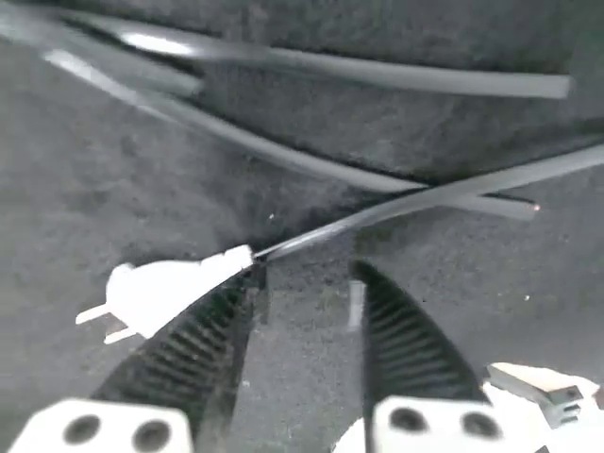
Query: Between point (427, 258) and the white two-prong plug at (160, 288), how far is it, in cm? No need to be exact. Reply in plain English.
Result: The Euclidean distance from the white two-prong plug at (160, 288) to point (427, 258) measures 8 centimeters.
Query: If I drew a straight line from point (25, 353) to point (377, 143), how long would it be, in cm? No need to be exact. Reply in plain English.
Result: From point (25, 353) to point (377, 143) it is 13 centimeters.
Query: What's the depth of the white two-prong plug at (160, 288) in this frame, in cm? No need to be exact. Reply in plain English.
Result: The estimated depth of the white two-prong plug at (160, 288) from the camera is 12 centimeters.
